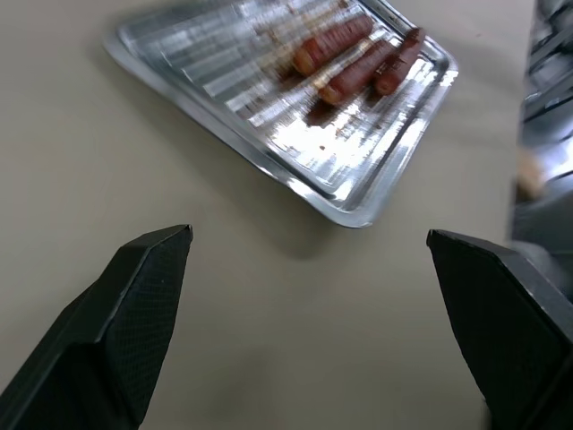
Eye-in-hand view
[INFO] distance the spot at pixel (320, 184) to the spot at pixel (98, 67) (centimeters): 10.6
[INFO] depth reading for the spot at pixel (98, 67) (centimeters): 14.3
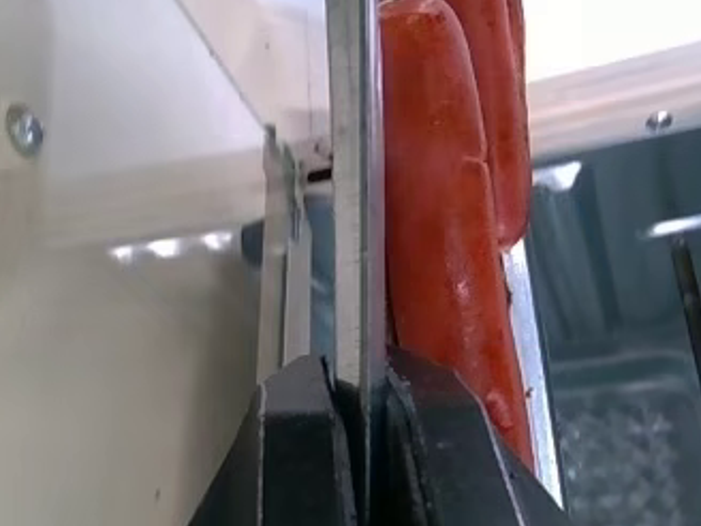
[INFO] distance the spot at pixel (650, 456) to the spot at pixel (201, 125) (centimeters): 23.0
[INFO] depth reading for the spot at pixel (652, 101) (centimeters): 26.6
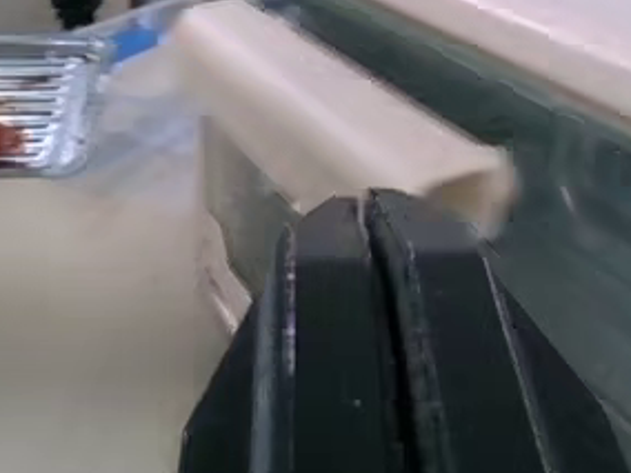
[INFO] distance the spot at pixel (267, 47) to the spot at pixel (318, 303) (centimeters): 17.5
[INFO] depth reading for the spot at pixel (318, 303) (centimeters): 7.2
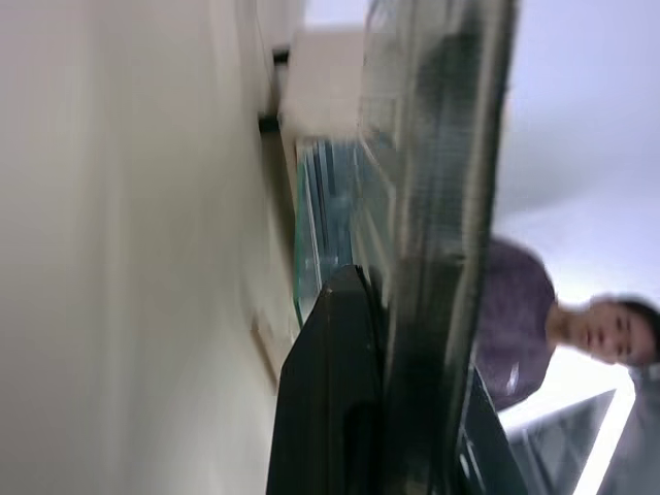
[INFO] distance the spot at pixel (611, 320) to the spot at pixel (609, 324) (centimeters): 0.9
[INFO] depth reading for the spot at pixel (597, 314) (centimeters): 89.9
